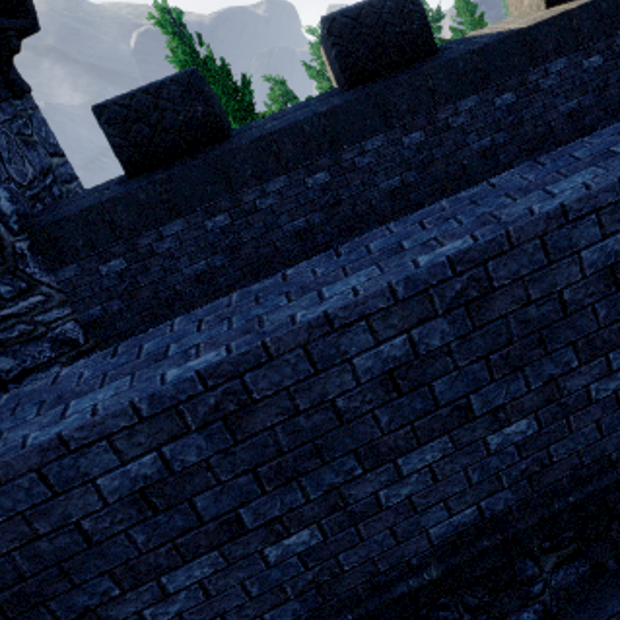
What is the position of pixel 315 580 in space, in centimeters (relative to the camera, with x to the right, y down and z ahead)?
(10, 204, 535)

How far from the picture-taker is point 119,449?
4.63 meters

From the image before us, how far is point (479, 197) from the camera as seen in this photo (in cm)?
488

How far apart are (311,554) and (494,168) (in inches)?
202

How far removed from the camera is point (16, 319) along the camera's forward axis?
26.0 ft

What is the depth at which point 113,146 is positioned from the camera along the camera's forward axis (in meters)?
7.83

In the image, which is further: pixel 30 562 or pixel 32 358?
pixel 32 358

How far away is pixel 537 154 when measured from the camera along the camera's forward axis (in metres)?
7.85

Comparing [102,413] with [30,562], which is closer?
[102,413]

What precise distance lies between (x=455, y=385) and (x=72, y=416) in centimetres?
266

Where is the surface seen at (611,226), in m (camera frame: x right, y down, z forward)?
(2.27, -0.62, 4.39)

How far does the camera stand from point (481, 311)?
4.55 meters

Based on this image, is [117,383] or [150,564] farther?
[150,564]

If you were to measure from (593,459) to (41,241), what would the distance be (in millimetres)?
6276

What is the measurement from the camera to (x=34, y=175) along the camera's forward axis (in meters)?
8.73

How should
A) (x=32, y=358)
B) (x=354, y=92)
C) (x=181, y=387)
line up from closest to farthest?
(x=181, y=387), (x=354, y=92), (x=32, y=358)

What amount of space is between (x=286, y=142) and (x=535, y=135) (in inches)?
130

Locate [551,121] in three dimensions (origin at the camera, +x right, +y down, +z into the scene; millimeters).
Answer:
(3225, -2510, 7674)

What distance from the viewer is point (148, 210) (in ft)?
24.9

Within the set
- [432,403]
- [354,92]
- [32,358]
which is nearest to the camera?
[432,403]

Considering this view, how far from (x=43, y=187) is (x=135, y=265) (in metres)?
2.18

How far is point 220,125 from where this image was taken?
7851mm

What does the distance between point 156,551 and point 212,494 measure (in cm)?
57
